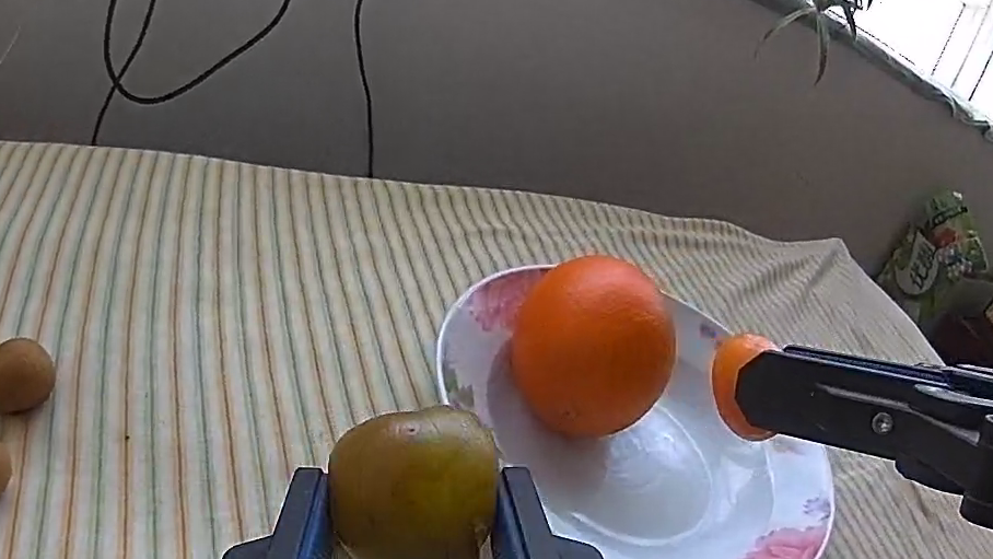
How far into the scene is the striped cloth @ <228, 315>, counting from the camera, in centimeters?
Estimated at 27.1cm.
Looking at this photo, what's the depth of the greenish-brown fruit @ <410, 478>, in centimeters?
Roughly 10.7cm.
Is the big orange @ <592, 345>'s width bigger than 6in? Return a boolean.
false
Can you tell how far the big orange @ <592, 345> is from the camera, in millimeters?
Its depth is about 228mm.
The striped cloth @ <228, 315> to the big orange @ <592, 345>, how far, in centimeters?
Roughly 14.6cm.
